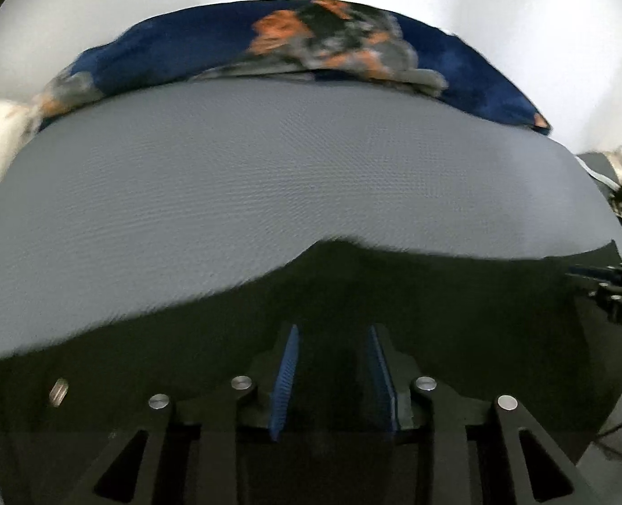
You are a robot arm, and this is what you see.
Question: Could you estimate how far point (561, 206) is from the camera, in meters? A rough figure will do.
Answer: 0.27m.

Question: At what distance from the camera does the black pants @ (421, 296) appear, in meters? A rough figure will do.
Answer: 0.15m.

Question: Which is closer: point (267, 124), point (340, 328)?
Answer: Point (340, 328).

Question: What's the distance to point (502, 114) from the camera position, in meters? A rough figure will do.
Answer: 0.37m.

